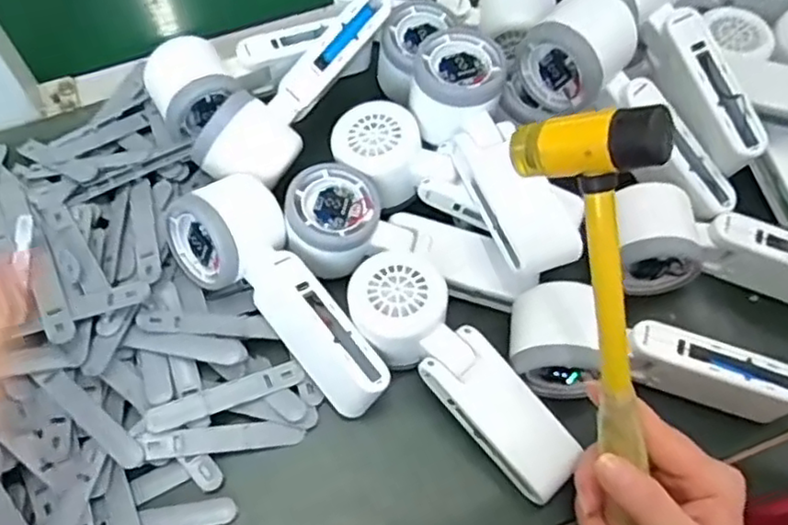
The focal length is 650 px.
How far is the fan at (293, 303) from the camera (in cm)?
38.9
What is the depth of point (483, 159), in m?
0.395
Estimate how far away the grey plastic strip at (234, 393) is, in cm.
38.5
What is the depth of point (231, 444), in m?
0.376
